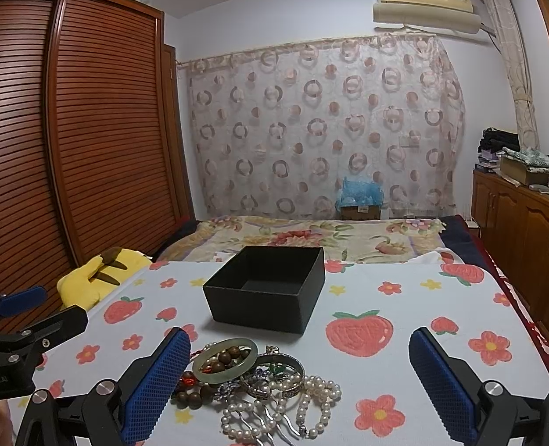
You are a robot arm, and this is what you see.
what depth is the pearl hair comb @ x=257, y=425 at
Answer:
about 18 cm
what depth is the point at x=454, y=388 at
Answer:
about 6 cm
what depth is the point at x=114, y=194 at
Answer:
about 103 cm
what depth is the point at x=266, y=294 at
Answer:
about 29 cm
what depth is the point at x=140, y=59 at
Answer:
about 109 cm
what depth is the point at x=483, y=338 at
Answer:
about 22 cm
